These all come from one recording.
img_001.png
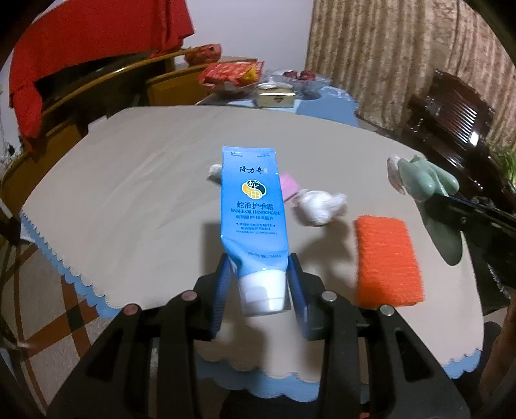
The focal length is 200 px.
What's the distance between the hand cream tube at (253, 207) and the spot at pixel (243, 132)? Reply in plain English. I get 37.4 cm.
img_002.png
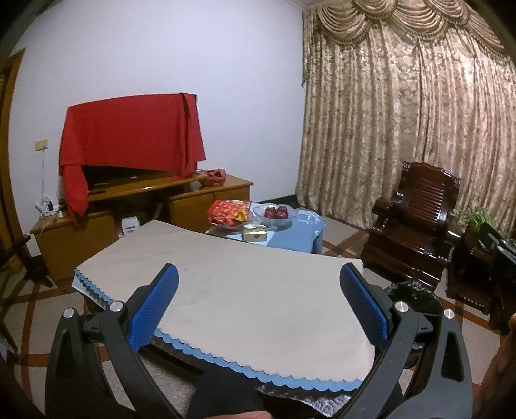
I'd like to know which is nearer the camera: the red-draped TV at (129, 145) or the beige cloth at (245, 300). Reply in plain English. That's the beige cloth.
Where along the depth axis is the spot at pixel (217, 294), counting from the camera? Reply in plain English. The spot at pixel (217, 294) sits about 65.7 cm away.
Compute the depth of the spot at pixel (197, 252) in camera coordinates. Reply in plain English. Around 90.0 cm.
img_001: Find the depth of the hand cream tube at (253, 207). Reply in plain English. The hand cream tube at (253, 207) sits about 13.8 cm away.
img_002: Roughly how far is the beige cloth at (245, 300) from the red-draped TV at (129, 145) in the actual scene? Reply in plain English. It's about 137.0 cm.
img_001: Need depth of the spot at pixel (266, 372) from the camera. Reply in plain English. I'd estimate 15.7 cm.
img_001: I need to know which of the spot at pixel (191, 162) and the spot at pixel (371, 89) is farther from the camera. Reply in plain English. The spot at pixel (371, 89) is the farther one.
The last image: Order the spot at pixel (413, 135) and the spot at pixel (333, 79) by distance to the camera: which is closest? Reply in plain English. That's the spot at pixel (413, 135).
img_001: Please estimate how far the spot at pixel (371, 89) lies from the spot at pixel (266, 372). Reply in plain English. My estimate is 247.9 cm.
